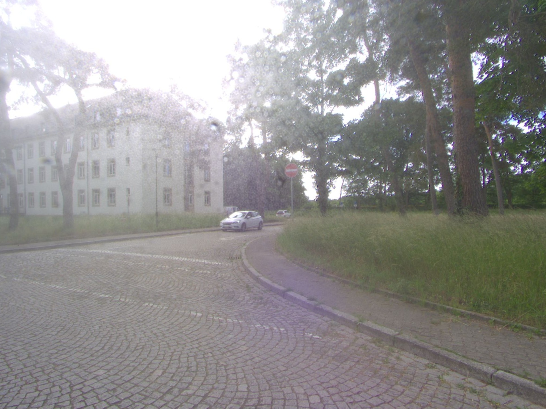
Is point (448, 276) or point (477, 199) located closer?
point (448, 276)

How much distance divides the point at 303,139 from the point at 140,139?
25834 mm

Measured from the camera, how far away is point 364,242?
24.3ft

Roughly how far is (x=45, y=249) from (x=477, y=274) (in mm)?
15183

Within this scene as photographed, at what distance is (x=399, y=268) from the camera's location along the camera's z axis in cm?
637

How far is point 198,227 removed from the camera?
1029 inches

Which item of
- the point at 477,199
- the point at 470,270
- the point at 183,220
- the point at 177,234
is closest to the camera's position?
the point at 470,270

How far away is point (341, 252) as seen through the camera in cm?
825

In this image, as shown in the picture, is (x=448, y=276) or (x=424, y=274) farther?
(x=424, y=274)

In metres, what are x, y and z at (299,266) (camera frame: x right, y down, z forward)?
(0.67, 1.58, 8.83)

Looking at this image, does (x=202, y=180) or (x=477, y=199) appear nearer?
(x=477, y=199)

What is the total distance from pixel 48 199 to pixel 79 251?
41963 mm

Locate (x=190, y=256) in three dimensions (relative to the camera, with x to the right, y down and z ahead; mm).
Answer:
(-2855, 1705, 11332)

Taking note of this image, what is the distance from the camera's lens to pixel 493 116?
773cm

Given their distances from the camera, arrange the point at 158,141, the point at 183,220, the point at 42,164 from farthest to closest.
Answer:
the point at 42,164 → the point at 158,141 → the point at 183,220

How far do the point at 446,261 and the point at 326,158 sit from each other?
11.4 meters

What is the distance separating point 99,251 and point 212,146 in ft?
131

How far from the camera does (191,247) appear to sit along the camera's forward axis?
1381cm

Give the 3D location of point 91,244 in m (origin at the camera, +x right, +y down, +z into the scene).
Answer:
(-8.71, 1.83, 15.53)

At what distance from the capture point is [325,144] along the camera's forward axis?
1874cm

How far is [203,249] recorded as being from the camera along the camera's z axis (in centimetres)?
1332

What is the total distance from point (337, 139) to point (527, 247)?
495 inches

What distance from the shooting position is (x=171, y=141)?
42391mm
